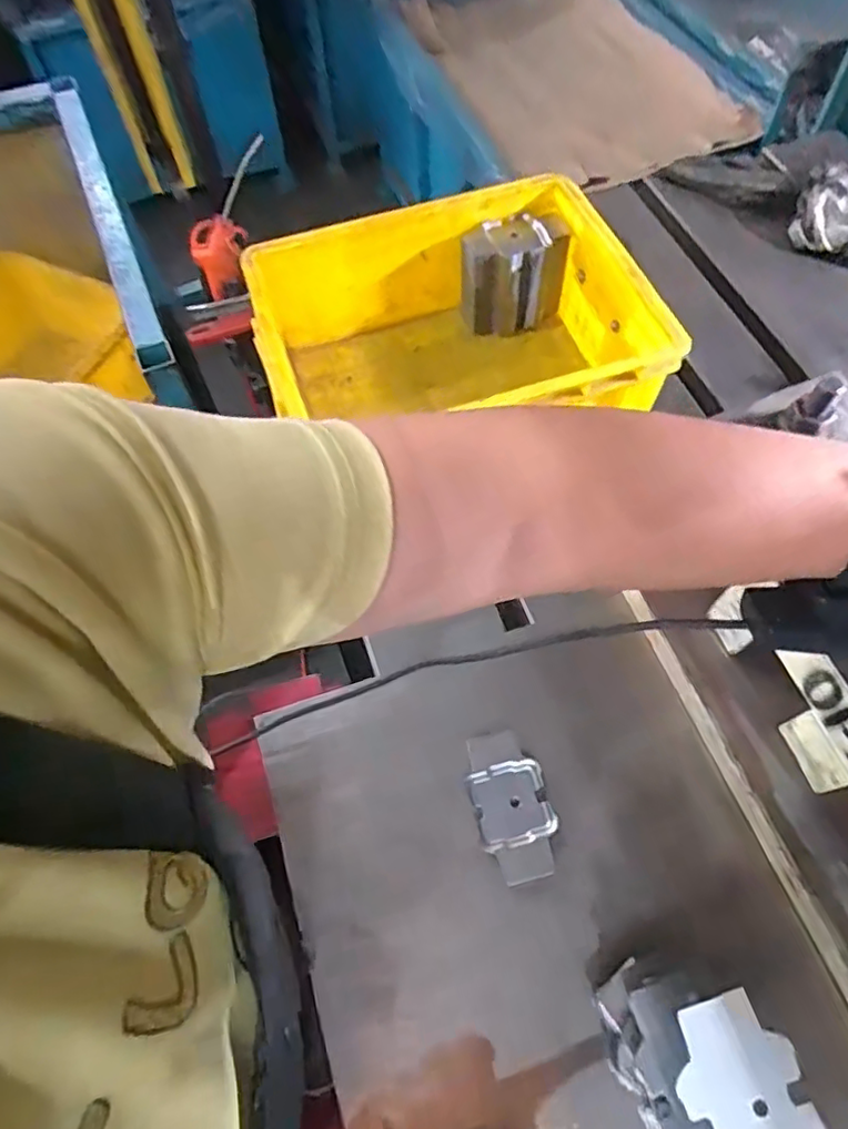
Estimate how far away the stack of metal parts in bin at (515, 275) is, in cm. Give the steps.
Opposite edges: (515, 214), (515, 335)
Real span ≈ 12.3 cm
Span in the image = 335 - 214 = 121 px
Focal length ≈ 650 px
Distance = focal length * real span / span in the image = 650 * 12.3 / 121 = 66.1 cm
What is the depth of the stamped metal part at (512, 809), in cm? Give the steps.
Opposite edges: (491, 734), (533, 883)
Real span ≈ 11.4 cm
Span in the image = sqrt((533 - 491)^2 + (883 - 734)^2) = 155 px
Distance = focal length * real span / span in the image = 650 * 11.4 / 155 = 47.8 cm
